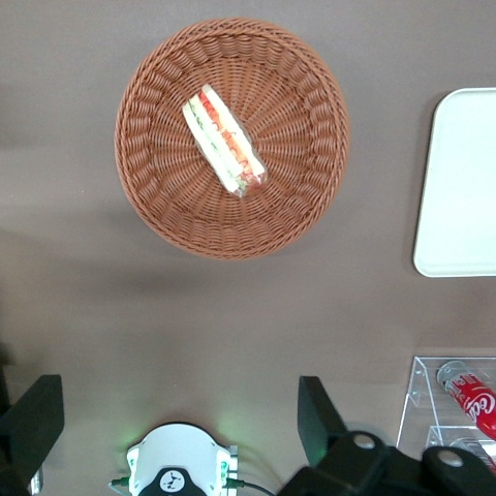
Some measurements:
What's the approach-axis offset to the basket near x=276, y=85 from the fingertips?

38.8 cm.

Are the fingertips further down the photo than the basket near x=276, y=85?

Yes.

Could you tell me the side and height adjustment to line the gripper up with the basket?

Right: 9.5 cm, up: 20.7 cm.

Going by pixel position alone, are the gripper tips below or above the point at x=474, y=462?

Above.

